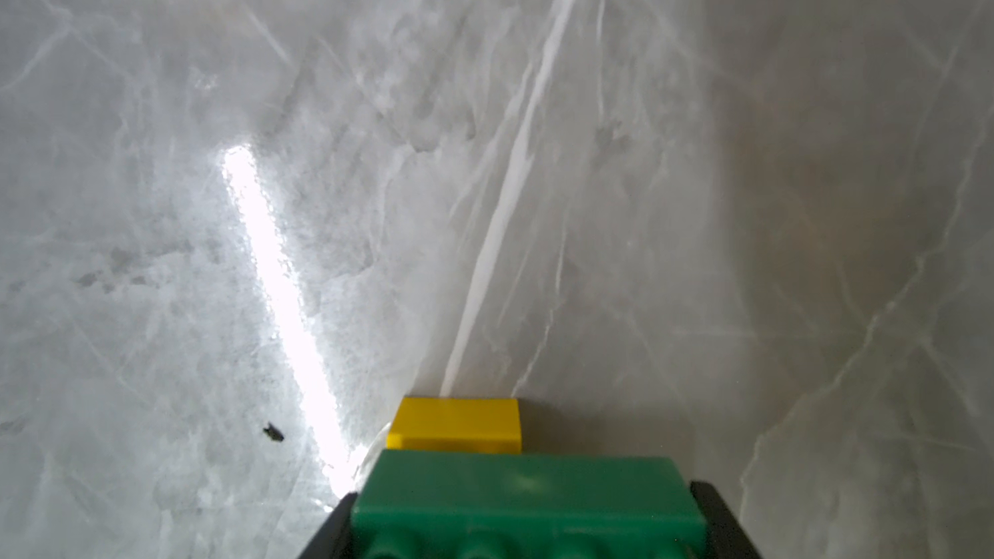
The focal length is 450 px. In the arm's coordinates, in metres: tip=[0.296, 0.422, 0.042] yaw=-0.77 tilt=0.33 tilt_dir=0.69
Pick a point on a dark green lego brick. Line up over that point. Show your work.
Dark green lego brick: at (525, 483)
Going straight down, the gripper lands at: (499, 520)
Error right in the picture ≈ 0.004 m
Error up in the picture ≈ 0.013 m
Picture right, in the arm's axes = (cos(yaw), sin(yaw)) = (cos(-0.77), sin(-0.77)) = (0.718, -0.696)
Picture up, in the arm's axes = (-sin(yaw), cos(yaw)) = (0.696, 0.718)
Move = error right × picture right + error up × picture up = 0.004 × (0.718, -0.696) + 0.013 × (0.696, 0.718) = (0.012, 0.007) m
Target = tip + move = (0.296, 0.422) + (0.012, 0.007) = (0.308, 0.429) m
Distance to move = √(0.012² + 0.007²) = 0.014 m
Lined up to begin with (within 0.02 m)? 0.014 < 0.02, so yes
